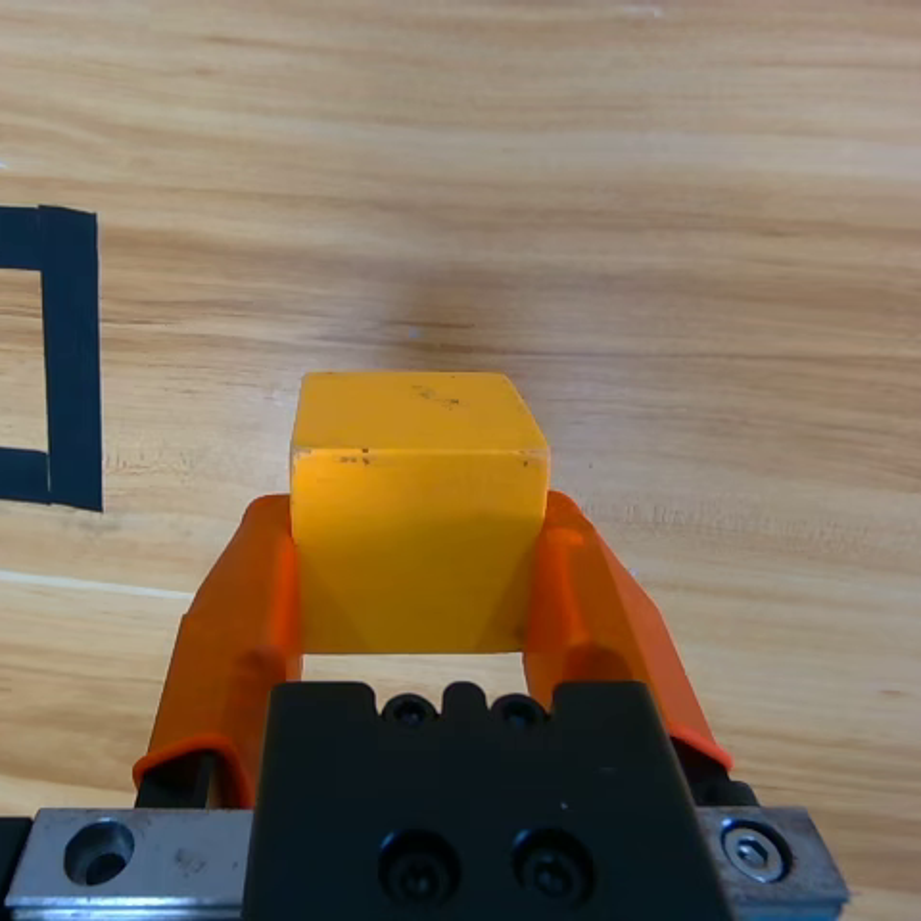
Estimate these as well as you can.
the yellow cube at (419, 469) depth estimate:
120 mm
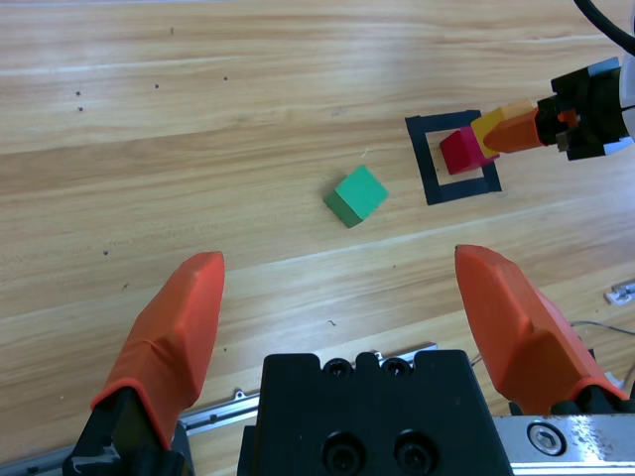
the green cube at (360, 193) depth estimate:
369 mm
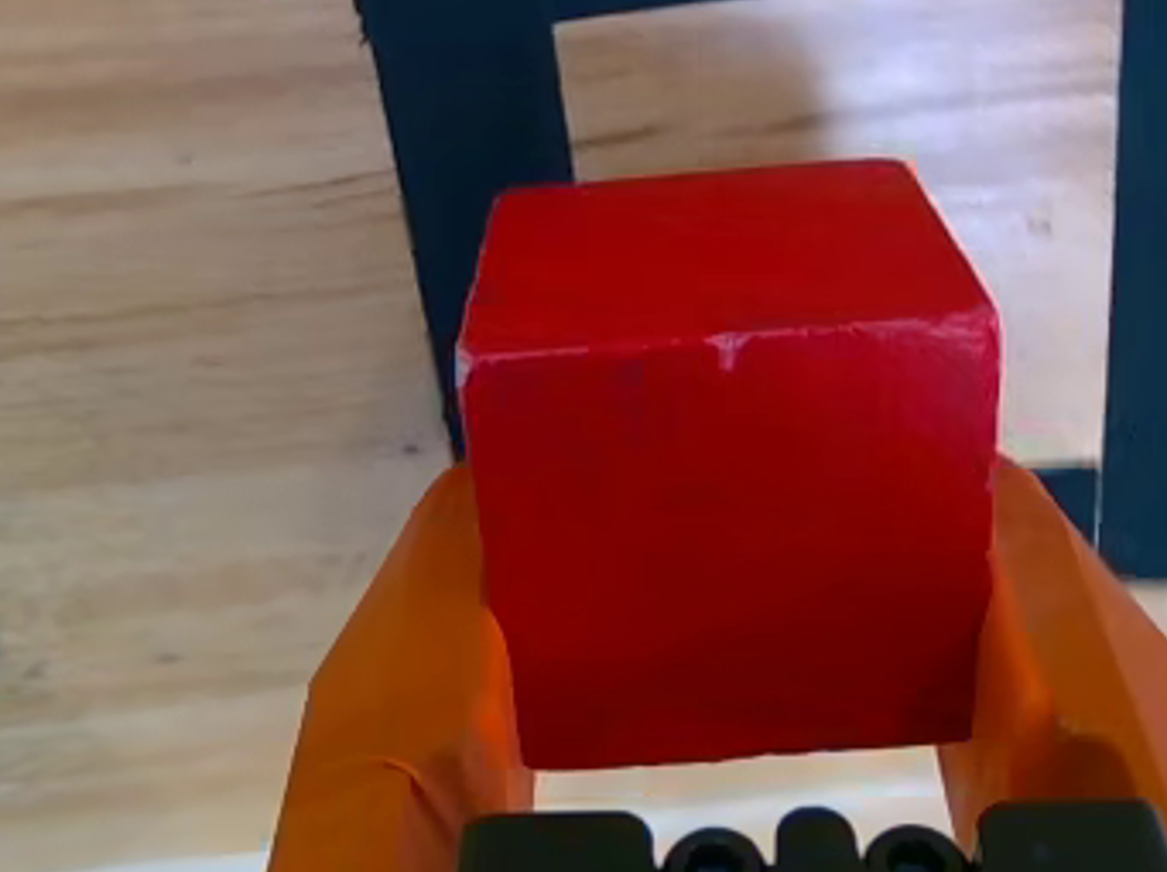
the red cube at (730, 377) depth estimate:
102 mm
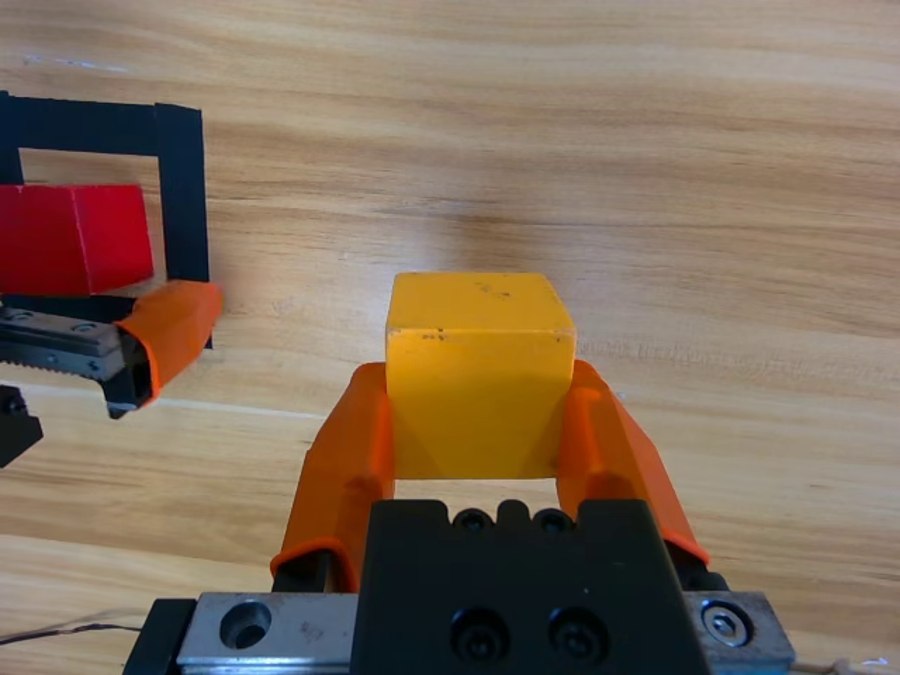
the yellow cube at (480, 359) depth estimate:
121 mm
